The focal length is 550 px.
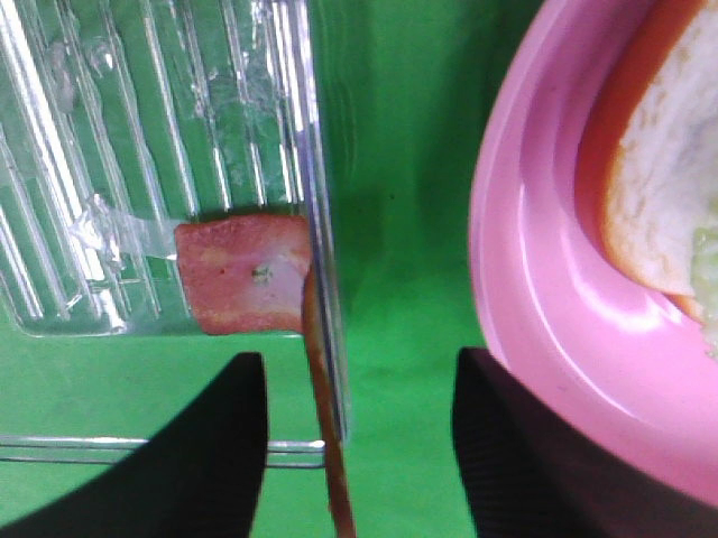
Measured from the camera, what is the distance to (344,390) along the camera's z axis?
200 millimetres

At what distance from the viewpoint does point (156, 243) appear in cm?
17.8

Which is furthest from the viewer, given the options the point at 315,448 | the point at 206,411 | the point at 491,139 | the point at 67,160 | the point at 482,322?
the point at 315,448

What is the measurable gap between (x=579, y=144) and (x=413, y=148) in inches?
1.72

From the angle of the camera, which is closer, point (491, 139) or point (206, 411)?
point (206, 411)

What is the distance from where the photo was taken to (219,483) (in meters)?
0.08

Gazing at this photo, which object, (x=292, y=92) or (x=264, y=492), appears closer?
(x=292, y=92)

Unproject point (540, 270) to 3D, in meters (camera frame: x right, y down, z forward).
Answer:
(0.052, 0.007, 0.157)

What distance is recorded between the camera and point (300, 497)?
22.9 centimetres

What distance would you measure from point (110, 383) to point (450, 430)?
5.05 inches

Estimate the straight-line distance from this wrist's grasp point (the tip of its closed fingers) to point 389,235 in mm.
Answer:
61

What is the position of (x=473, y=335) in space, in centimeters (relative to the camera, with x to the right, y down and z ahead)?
(3.9, 3.0, 18.3)

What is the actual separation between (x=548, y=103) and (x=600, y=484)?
9.5 centimetres

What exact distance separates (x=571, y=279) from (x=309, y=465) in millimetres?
126

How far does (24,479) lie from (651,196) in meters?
0.27

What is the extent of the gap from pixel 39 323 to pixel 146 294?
0.148 ft

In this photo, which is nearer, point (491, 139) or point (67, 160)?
point (491, 139)

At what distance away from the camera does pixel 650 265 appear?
5.59 inches

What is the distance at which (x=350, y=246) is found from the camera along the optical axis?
17.3 centimetres

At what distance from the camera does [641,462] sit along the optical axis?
0.17m

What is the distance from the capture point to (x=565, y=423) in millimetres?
88

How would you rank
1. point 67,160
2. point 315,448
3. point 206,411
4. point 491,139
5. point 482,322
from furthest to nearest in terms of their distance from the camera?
point 315,448 → point 67,160 → point 482,322 → point 491,139 → point 206,411

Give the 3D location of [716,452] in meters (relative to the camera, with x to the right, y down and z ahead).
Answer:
(0.114, 0.066, 0.177)

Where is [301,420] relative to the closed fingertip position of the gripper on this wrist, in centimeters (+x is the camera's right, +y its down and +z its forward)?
(-2.1, 3.5, 8.9)

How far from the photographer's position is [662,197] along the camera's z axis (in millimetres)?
133

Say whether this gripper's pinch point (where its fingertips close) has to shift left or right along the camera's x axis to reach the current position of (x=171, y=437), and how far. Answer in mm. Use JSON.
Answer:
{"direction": "left", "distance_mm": 28}

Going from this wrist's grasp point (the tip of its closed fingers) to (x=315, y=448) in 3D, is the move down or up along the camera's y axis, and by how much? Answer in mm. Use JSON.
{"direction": "down", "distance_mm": 48}
